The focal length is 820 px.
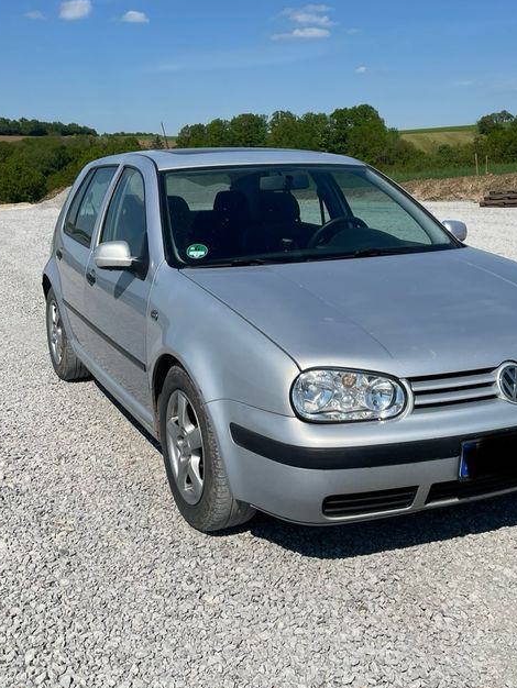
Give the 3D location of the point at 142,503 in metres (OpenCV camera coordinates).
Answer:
(-0.55, 0.75, 3.97)

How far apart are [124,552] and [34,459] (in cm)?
132

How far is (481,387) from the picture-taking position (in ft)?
9.65

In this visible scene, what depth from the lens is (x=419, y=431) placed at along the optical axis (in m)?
2.84

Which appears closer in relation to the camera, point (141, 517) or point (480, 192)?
point (141, 517)

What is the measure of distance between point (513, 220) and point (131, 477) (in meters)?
18.4

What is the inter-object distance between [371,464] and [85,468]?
82.5 inches

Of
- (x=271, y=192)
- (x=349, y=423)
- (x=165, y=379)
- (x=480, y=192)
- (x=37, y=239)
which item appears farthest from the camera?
(x=480, y=192)

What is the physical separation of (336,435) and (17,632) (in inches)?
51.5

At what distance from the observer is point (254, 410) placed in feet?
9.84

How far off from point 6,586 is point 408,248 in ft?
8.12

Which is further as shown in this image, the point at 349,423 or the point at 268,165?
the point at 268,165

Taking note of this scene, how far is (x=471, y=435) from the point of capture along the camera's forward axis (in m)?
2.86

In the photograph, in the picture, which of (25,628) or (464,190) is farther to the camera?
(464,190)

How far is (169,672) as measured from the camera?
2.69 meters

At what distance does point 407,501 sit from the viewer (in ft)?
9.67

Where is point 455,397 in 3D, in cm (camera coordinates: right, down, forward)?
(70, 19, 291)

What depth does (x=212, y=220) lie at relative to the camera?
13.9ft

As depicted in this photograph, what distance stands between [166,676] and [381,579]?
0.91 metres

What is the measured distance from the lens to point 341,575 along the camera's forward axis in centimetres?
321

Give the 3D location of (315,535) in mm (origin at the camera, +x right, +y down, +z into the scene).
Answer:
(243, 817, 3537)

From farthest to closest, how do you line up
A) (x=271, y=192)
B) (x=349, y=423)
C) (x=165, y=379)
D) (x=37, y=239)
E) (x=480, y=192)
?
(x=480, y=192)
(x=37, y=239)
(x=271, y=192)
(x=165, y=379)
(x=349, y=423)

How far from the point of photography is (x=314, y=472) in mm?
2848
